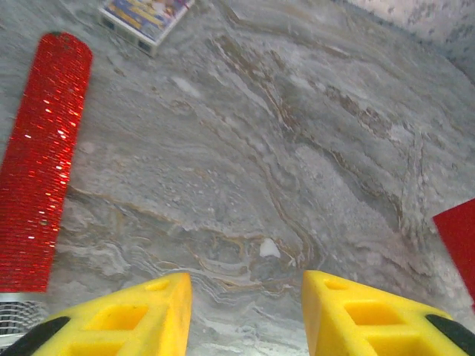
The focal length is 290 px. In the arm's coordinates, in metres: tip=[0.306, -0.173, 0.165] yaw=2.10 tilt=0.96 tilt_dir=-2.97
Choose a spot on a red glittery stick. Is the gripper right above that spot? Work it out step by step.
Red glittery stick: pixel (41, 163)
Going straight down, the gripper lands at: (156, 300)
Gap right in the picture ≈ -0.090 m
Gap up in the picture ≈ 0.078 m
Picture right, in the arm's axes = (cos(yaw), sin(yaw)) = (cos(2.10), sin(2.10)) = (-0.505, 0.863)
Picture up, in the arm's axes = (-sin(yaw), cos(yaw)) = (-0.863, -0.505)
Move = gap right × picture right + gap up × picture up = -0.090 × (-0.505, 0.863) + 0.078 × (-0.863, -0.505) = (-0.022, -0.117) m
Target = tip + move = (0.306, -0.173) + (-0.022, -0.117) = (0.284, -0.290) m
Distance to move = √((-0.022)² + (-0.117)²) = 0.119 m
Lined up (within 0.02 m)? 0.119 ≥ 0.02, so no
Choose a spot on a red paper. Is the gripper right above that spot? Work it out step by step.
Red paper: pixel (459, 241)
Going straight down, the gripper lands at: (156, 300)
Gap right in the picture ≈ 0.309 m
Gap up in the picture ≈ 0.063 m
Picture right, in the arm's axes = (cos(yaw), sin(yaw)) = (cos(2.10), sin(2.10)) = (-0.505, 0.863)
Picture up, in the arm's axes = (-sin(yaw), cos(yaw)) = (-0.863, -0.505)
Move = gap right × picture right + gap up × picture up = 0.309 × (-0.505, 0.863) + 0.063 × (-0.863, -0.505) = (-0.210, 0.235) m
Target = tip + move = (0.306, -0.173) + (-0.210, 0.235) = (0.096, 0.062) m
Distance to move = √((-0.210)² + 0.235²) = 0.315 m
Lined up (within 0.02 m)? 0.315 ≥ 0.02, so no
